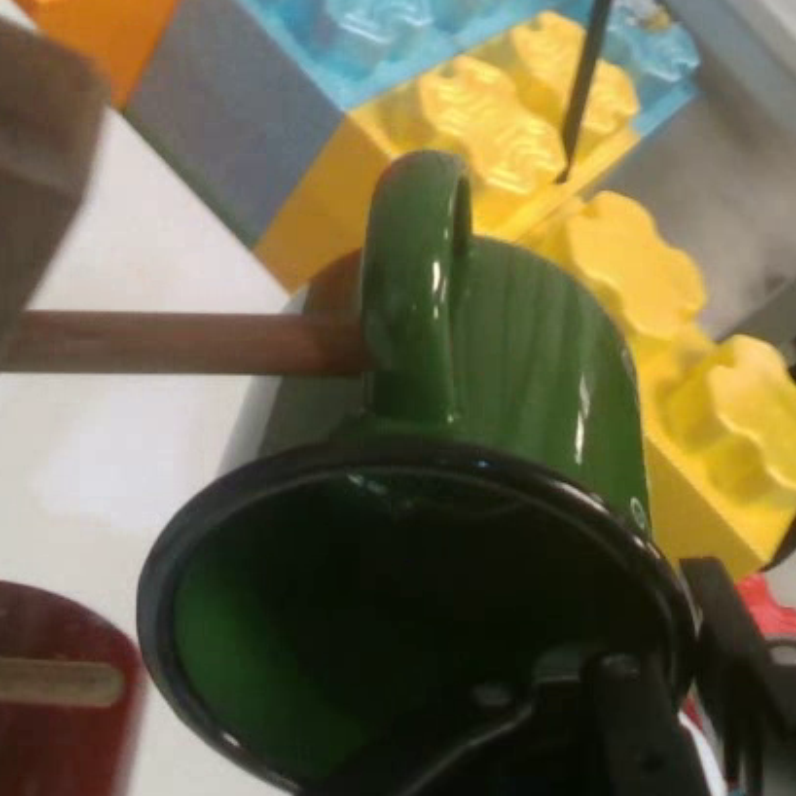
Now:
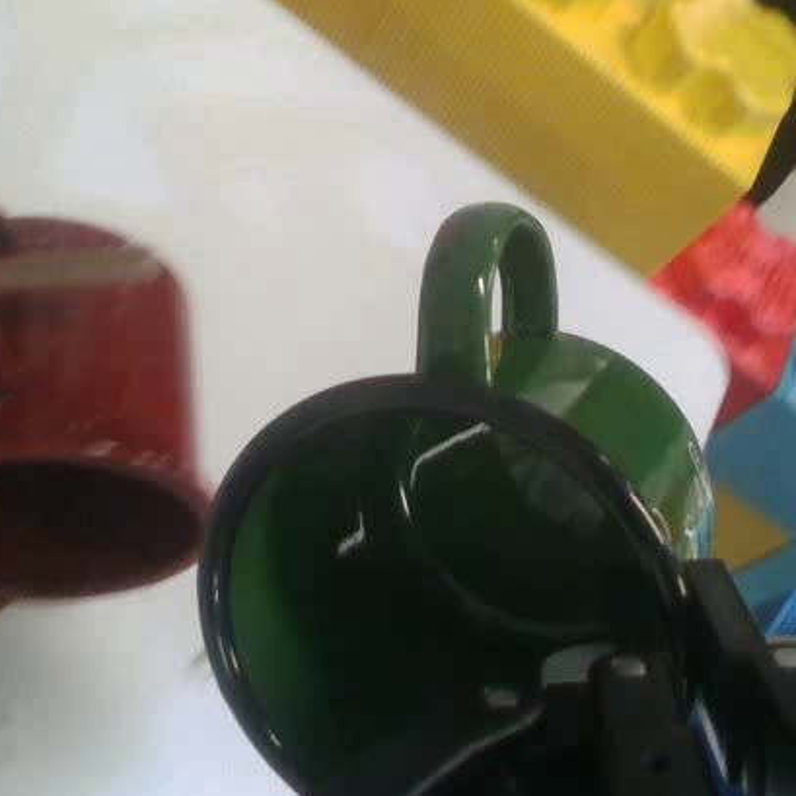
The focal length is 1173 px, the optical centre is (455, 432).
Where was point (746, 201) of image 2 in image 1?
[761, 570]
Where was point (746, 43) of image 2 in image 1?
[779, 418]
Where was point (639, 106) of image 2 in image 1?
[666, 461]
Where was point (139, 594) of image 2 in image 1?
out of view
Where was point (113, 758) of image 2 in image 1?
out of view
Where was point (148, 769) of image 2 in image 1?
out of view
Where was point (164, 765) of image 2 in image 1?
out of view
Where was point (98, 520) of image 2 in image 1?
out of view
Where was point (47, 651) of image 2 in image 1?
out of view
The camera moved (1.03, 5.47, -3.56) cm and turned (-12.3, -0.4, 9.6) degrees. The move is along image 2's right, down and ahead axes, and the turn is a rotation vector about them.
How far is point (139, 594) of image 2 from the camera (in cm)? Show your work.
Match in image 1: out of view, so can't triangulate
Depth by eye ≈ 43.9 cm
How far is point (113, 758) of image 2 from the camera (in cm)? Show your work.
Match in image 1: out of view, so can't triangulate
Depth by eye ≈ 41.2 cm
